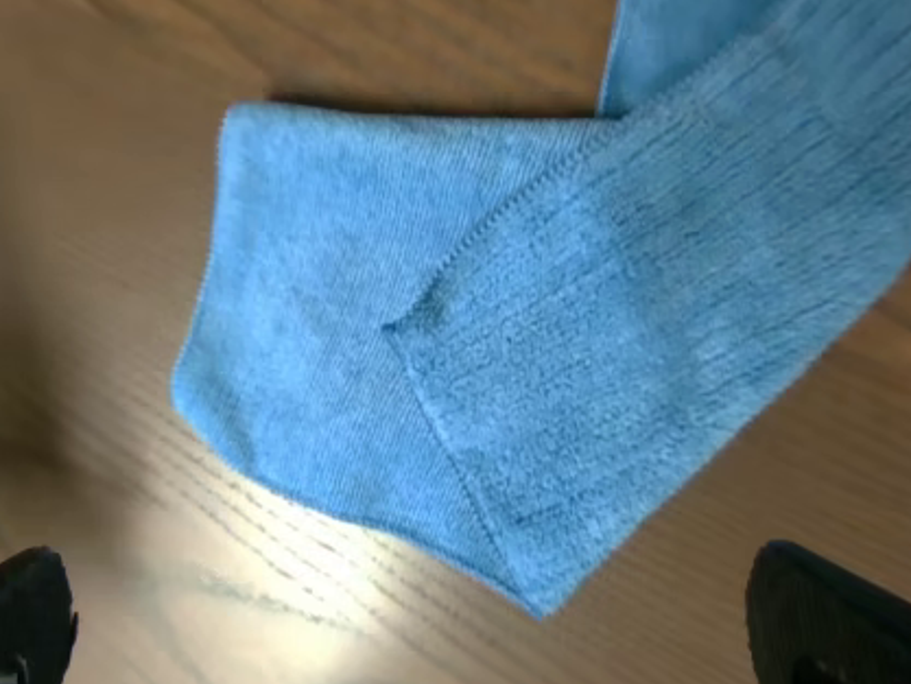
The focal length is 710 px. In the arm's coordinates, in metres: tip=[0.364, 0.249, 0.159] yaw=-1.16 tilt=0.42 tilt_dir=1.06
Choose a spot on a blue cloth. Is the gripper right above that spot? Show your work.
Blue cloth: pixel (521, 300)
Where the gripper would land: (513, 406)
Error right in the picture: about 0.002 m
Error up in the picture: about 0.035 m
Picture right, in the arm's axes = (cos(yaw), sin(yaw)) = (cos(-1.16), sin(-1.16)) = (0.399, -0.917)
Picture up, in the arm's axes = (-sin(yaw), cos(yaw)) = (0.917, 0.399)
Move = error right * picture right + error up * picture up = 0.002 * (0.399, -0.917) + 0.035 * (0.917, 0.399) = (0.033, 0.012) m
Target = tip + move = (0.364, 0.249) + (0.033, 0.012) = (0.397, 0.261) m
Length of the move = sqrt(0.033^2 + 0.012^2) = 0.035 m
Lined up (within 0.02 m)? 0.035 >= 0.02, so no
